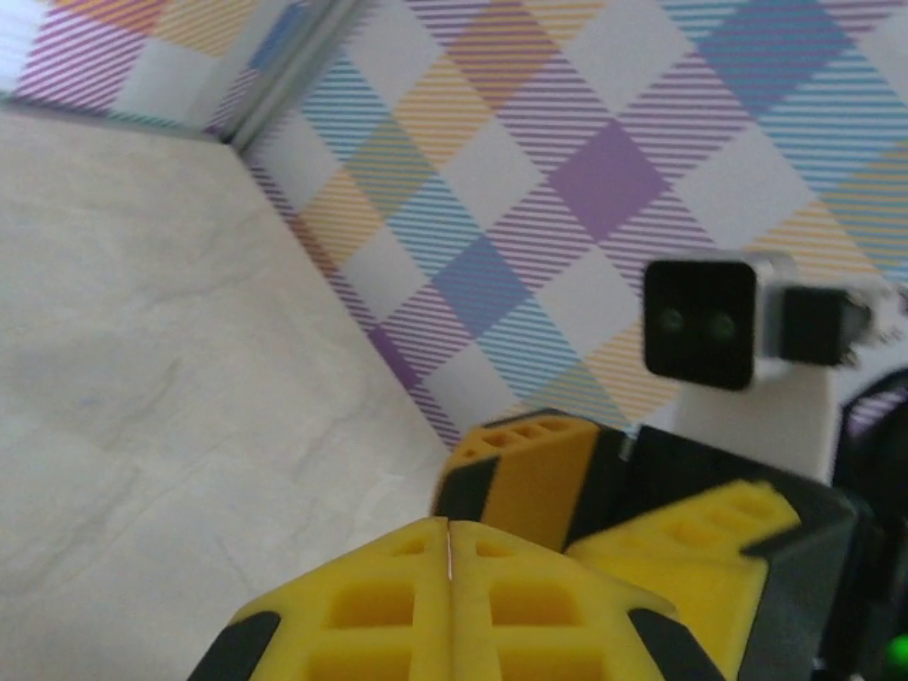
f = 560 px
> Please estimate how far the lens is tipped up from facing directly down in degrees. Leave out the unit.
65
